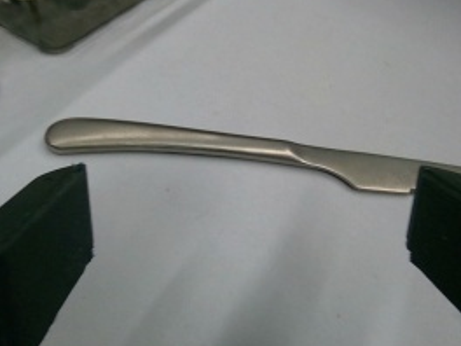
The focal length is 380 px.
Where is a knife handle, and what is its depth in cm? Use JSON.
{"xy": [75, 135], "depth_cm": 16.5}
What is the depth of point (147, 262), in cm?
13.9
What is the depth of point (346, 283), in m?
0.143
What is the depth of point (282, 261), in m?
0.145
